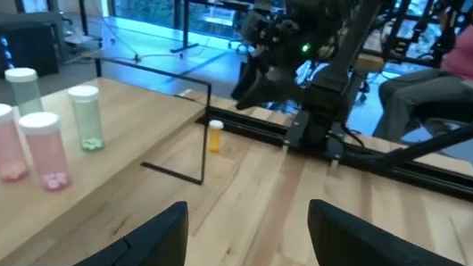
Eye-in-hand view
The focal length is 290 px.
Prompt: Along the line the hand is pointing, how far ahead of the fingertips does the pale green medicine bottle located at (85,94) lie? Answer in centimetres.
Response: The pale green medicine bottle located at (85,94): 17.7 cm.

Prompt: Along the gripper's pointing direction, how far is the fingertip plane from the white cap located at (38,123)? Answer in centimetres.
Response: About 11.2 cm along the axis.

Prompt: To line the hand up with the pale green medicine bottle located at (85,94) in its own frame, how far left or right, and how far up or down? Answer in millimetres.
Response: To line the gripper up with the pale green medicine bottle located at (85,94) in its own frame, it should move 138 mm left and 25 mm up.

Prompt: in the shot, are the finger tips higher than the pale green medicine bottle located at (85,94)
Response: No.

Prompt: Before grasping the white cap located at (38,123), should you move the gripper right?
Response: No

